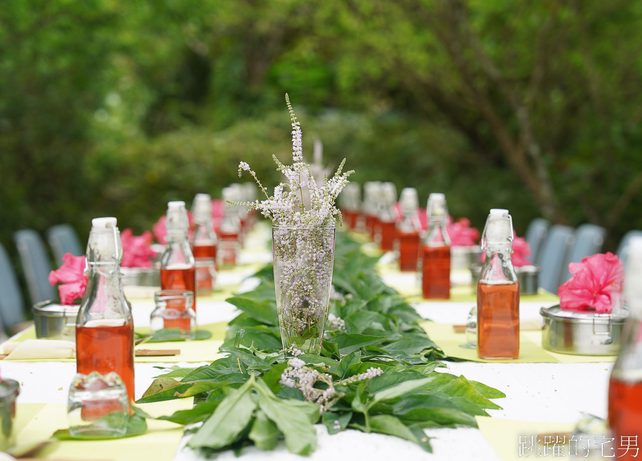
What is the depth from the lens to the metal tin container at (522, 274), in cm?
239.5
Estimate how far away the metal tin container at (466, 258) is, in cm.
292.8
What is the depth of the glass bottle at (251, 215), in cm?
540.2
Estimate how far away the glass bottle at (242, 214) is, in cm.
457.8
